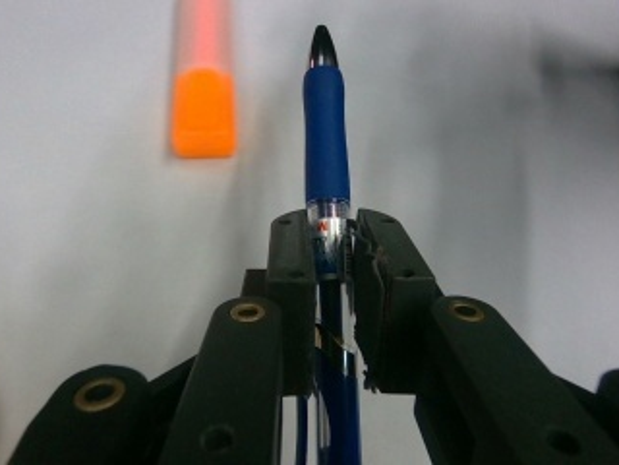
How much greater is the camera distance to pixel 105,76 than to pixel 244,223? Answer in centimeters. Leave out the unit.
2.7
What depth would a depth sensor at the camera report for pixel 206,88? Answer in centimeters. Leave out the unit.
17.7
Check the photo: how much farther is pixel 424,93 than pixel 250,314? Answer in centimeters. Leave out the unit.
14.4
the depth at pixel 457,31? Answer in centimeters. Leave out the unit.
24.0
What's the distance between pixel 401,28 and pixel 424,93? Answer in centimeters. Leave out the unit.
5.0
